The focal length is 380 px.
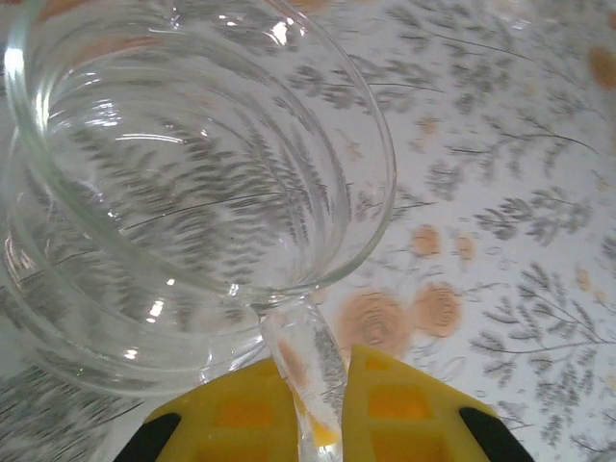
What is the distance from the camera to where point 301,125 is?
0.193m

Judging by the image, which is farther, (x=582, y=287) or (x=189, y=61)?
(x=582, y=287)

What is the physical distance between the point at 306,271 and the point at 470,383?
111 mm

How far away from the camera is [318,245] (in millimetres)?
185

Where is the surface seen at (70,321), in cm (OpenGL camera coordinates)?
(-9.1, -3.4, -14.1)

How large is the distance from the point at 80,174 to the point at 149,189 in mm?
27

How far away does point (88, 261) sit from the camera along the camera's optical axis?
145 millimetres

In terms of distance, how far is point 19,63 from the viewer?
0.490 feet

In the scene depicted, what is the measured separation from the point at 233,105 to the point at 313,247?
79mm

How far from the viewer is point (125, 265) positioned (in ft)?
0.488

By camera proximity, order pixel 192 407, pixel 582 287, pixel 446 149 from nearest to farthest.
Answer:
pixel 192 407 < pixel 446 149 < pixel 582 287

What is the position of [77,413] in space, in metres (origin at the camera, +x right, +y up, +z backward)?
(-0.088, -0.068, -0.139)

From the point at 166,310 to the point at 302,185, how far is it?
0.086 metres

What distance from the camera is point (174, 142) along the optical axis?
0.554 ft

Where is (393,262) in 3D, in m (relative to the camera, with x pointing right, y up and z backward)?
(0.043, -0.016, -0.198)

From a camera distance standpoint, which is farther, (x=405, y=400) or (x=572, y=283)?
(x=572, y=283)

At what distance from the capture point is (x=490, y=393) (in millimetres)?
206

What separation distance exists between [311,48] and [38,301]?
174 mm

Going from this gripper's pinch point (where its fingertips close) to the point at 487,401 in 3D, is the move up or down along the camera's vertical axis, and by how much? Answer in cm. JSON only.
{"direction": "down", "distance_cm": 5.9}

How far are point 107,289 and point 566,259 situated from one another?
0.876 ft

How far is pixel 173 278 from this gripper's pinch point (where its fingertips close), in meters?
0.086

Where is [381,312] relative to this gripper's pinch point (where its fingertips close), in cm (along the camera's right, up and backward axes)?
(3.4, -0.7, -9.7)

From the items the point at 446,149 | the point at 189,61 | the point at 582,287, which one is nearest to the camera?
the point at 189,61

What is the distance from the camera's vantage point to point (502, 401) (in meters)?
0.207

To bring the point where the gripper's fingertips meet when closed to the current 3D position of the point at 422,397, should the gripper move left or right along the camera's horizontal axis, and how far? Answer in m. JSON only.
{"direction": "right", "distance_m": 0.018}

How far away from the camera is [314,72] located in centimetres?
20.1
